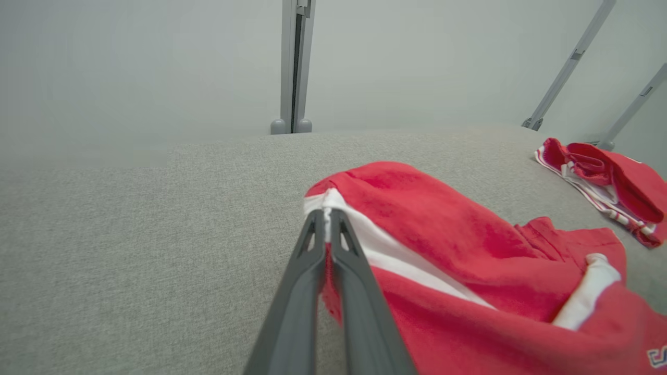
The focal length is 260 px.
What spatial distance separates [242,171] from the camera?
27.6cm

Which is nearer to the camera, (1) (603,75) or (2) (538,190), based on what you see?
(2) (538,190)

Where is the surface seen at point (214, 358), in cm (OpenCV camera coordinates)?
(-6.7, 8.9, 14.0)

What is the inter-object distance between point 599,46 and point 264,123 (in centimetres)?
125.1

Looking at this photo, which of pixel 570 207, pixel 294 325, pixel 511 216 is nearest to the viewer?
pixel 294 325

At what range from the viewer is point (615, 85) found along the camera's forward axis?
1.074 m

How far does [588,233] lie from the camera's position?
0.829 ft

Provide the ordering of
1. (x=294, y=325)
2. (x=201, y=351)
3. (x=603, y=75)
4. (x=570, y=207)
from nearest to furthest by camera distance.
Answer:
1. (x=294, y=325)
2. (x=201, y=351)
3. (x=570, y=207)
4. (x=603, y=75)

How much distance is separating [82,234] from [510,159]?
20.29 inches

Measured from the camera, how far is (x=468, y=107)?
895mm

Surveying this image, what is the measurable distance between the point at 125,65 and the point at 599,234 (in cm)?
77.8

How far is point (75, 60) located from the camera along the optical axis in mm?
445

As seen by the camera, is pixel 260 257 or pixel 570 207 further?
pixel 570 207

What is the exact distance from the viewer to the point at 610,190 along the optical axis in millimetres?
322

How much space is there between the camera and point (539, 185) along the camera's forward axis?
33.5 centimetres

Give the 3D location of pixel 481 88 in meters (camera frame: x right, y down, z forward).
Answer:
(0.502, -0.379, 0.856)

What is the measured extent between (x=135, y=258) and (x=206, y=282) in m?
0.057

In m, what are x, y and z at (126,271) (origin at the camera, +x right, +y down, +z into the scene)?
(-0.143, 0.050, 0.170)

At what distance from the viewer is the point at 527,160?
0.396 m

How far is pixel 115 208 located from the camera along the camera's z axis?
0.698 feet

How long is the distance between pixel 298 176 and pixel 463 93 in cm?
80.5

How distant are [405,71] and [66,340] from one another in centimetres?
80.8

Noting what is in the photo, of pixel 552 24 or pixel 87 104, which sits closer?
pixel 87 104
